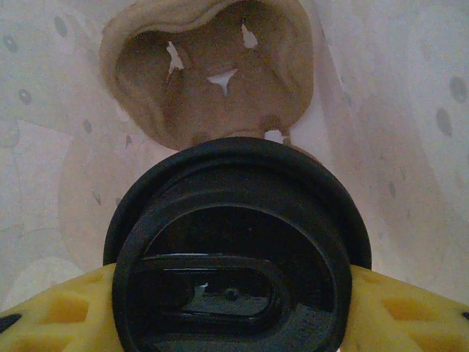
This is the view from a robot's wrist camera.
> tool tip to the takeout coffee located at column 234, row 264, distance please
About 20 mm
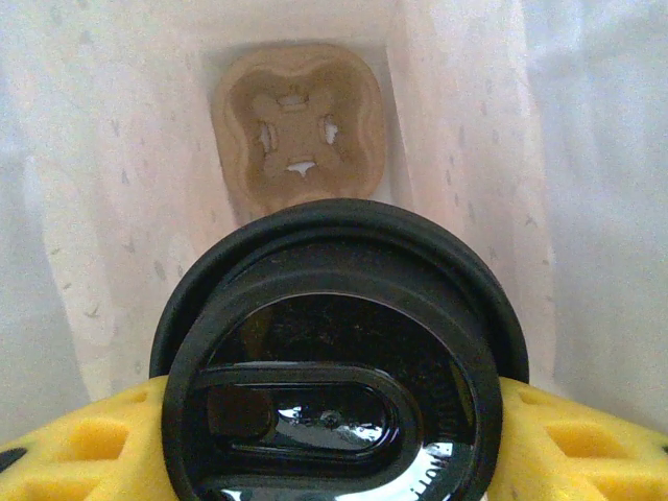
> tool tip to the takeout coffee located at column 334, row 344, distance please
About 23 mm
